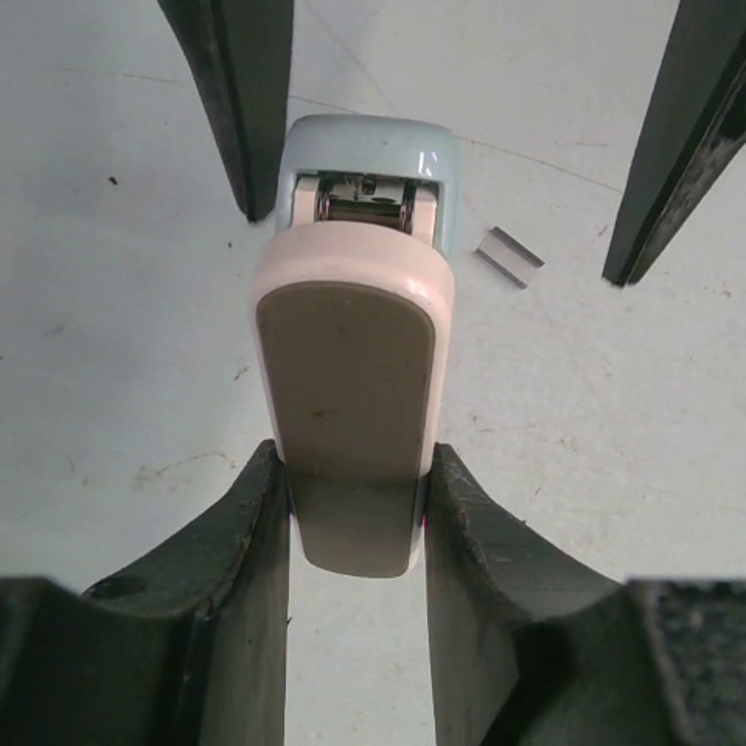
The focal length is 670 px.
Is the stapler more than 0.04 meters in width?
No
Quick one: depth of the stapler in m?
0.086
